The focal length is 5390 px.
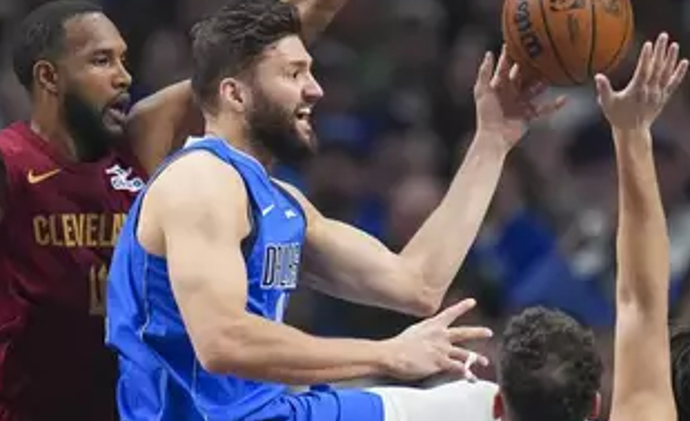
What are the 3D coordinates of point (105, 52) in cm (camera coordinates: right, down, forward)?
(-60, -40, 1359)

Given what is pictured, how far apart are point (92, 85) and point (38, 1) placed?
1032 cm

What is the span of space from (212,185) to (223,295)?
40 cm

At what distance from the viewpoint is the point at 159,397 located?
1194 centimetres

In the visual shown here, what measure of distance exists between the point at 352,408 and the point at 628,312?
8.25 ft

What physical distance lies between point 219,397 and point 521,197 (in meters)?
9.15

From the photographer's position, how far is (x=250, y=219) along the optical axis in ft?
38.4

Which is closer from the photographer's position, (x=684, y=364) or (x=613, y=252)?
(x=684, y=364)

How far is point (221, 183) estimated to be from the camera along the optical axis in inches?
456

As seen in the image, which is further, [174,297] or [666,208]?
[666,208]

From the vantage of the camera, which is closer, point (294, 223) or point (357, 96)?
point (294, 223)

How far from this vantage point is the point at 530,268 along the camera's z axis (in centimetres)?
2051

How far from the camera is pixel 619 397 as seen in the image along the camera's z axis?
10.2 metres

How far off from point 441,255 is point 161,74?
963 centimetres

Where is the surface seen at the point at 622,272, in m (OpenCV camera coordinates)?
(0.53, 0.12, 10.26)

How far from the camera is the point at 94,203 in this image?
13496 mm

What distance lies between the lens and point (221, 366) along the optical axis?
11153mm

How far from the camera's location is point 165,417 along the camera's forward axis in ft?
39.2

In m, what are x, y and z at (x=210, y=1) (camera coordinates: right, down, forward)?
(-0.58, -0.90, 23.23)

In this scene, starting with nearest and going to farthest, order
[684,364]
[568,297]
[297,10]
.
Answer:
1. [684,364]
2. [297,10]
3. [568,297]

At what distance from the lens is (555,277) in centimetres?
1995

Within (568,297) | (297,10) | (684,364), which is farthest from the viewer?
(568,297)

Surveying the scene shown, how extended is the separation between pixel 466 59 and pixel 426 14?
2.55 feet
